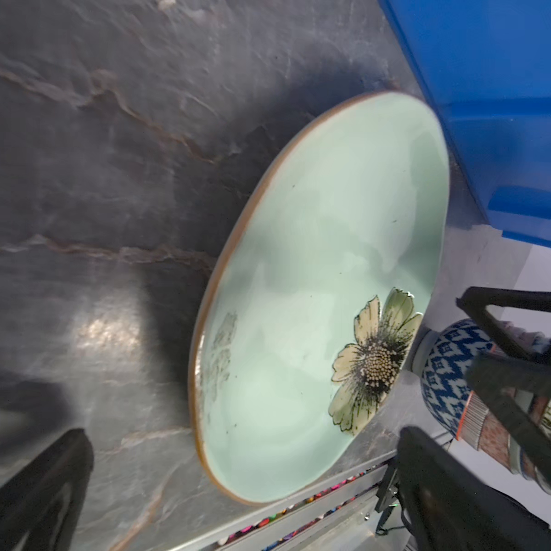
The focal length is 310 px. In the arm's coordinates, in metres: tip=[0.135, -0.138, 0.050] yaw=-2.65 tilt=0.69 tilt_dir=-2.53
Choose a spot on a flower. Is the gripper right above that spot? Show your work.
Flower: pixel (377, 366)
Where the gripper would land: (201, 413)
Gap right in the picture ≈ 0.145 m
Gap up in the picture ≈ -0.057 m (measured parallel to the ground, though from here the point appears above the landing spot)
Picture right, in the arm's axes = (cos(yaw), sin(yaw)) = (cos(-2.65), sin(-2.65)) = (-0.882, -0.472)
Picture up, in the arm's axes = (-sin(yaw), cos(yaw)) = (0.472, -0.882)
Move = gap right × picture right + gap up × picture up = 0.145 × (-0.882, -0.472) + (-0.057) × (0.472, -0.882) = (-0.155, -0.018) m
Goal = tip + move = (0.135, -0.138) + (-0.155, -0.018) = (-0.020, -0.156) m
Distance to move = √((-0.155)² + (-0.018)²) = 0.156 m
Lined up (within 0.02 m)? 0.156 ≥ 0.02, so no
